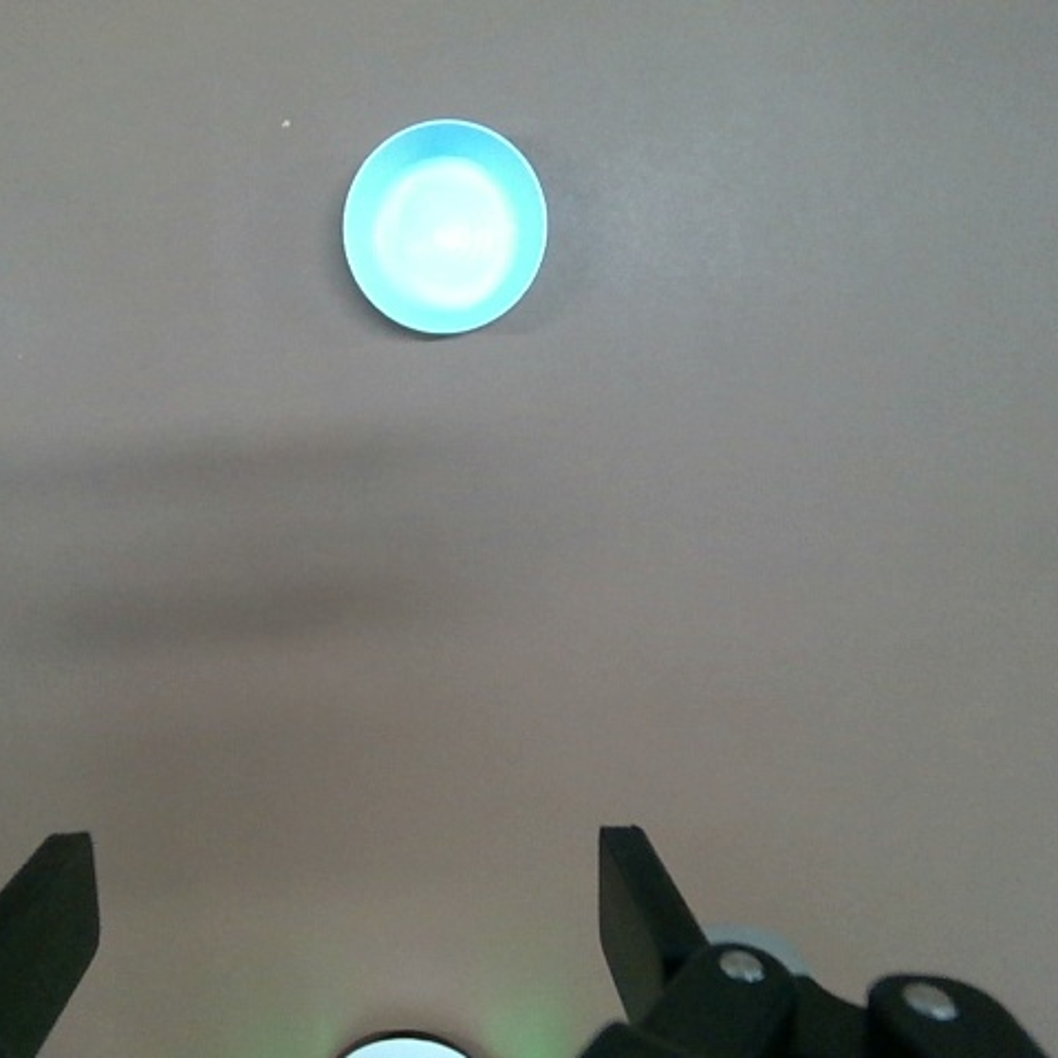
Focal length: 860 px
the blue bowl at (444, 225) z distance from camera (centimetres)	53.8
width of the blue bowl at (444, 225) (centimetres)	12.4
